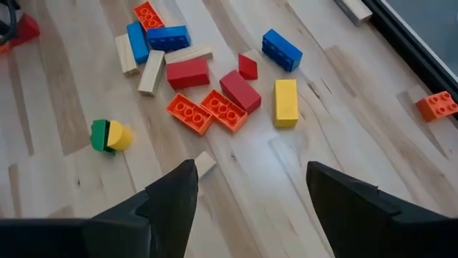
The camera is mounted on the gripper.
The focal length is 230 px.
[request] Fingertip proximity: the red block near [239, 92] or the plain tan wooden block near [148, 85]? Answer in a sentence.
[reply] From the fingertips, the nearer of the red block near [239, 92] and the plain tan wooden block near [148, 85] is the red block.
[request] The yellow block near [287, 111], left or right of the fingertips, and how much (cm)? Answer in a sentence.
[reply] To line the gripper up with the yellow block near [287, 111], it needs to move 6.3 centimetres right.
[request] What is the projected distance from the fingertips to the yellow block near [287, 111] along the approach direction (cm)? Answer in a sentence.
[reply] Moving straight along its axis, the tool tip reaches the level of the yellow block near [287, 111] after 21.2 centimetres.
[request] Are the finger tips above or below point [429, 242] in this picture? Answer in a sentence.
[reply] The finger tips appear above point [429, 242] in the picture.
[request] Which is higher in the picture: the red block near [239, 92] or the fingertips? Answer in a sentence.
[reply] The red block near [239, 92] is higher in the picture.
